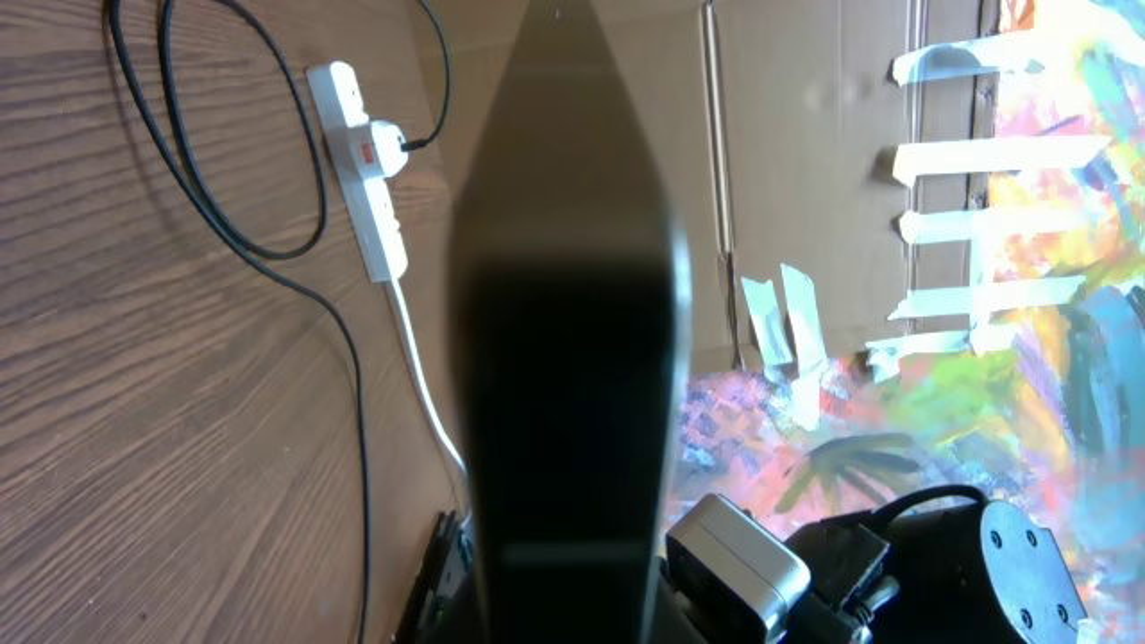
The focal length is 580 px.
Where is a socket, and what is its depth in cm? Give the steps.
Position in the image: (371, 179)
Edges: (341, 62), (405, 272)
Apparent span = sqrt((405 - 341)^2 + (272 - 62)^2) = 220 px
Actual span ≈ 20.6 cm
Distance from the camera = focal length * actual span / apparent span = 580 * 20.6 / 220 = 54.3 cm
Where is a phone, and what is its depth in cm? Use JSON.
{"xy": [573, 360], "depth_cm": 4.7}
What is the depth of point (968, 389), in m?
1.084
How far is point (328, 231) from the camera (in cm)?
51.2
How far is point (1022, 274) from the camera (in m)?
1.002
